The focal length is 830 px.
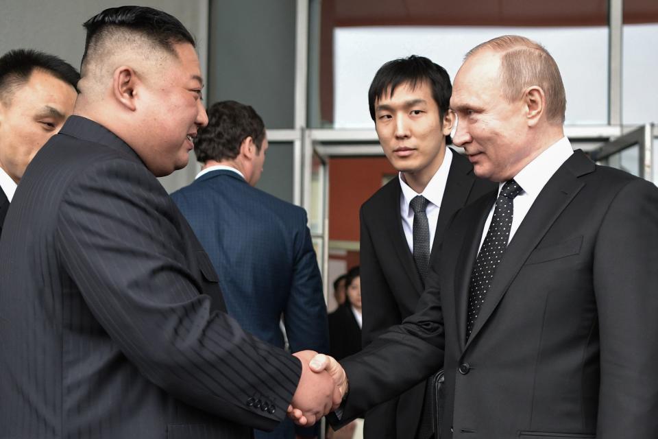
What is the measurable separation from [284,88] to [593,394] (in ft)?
15.8

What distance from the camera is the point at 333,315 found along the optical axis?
22.1 feet

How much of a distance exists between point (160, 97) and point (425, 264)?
1249 mm

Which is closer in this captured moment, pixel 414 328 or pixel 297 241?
pixel 414 328

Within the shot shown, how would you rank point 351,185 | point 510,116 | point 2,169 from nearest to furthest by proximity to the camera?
point 510,116 < point 2,169 < point 351,185

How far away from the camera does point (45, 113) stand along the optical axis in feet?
8.50

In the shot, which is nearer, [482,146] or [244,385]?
[244,385]

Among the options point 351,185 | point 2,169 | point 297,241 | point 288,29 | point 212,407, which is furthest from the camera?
point 351,185

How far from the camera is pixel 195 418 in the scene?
5.54ft

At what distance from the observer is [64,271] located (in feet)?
5.26

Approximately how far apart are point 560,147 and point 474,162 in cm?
22

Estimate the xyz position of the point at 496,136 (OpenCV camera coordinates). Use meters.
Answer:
(0.41, -0.20, 2.04)

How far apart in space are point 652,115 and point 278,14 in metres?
2.85

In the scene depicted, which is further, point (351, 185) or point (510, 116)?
point (351, 185)

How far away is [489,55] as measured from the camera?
2.07m

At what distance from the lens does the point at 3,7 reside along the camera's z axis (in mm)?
3896

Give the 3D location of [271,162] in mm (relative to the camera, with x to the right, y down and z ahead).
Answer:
(-440, -429, 6316)

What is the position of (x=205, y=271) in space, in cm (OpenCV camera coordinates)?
(-27, 11, 185)

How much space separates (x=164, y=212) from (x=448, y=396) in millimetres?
832

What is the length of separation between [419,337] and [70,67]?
142 centimetres

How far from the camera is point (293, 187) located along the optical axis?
6.26 metres

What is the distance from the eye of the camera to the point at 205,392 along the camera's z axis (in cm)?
163

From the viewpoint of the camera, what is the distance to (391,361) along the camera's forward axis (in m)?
2.34
